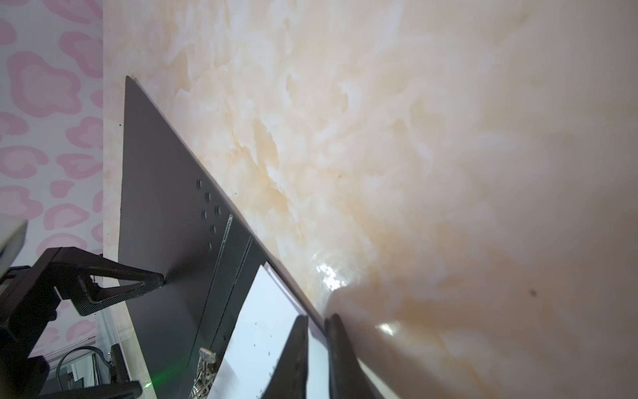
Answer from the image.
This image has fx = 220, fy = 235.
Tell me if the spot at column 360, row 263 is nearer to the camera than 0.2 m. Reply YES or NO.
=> YES.
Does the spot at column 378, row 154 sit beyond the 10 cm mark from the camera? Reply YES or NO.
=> NO.
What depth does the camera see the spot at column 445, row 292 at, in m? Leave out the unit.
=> 0.069
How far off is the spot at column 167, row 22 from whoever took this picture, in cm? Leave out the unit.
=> 17.5
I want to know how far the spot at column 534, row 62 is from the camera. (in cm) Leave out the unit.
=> 5.3
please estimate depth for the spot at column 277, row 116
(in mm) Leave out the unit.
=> 108
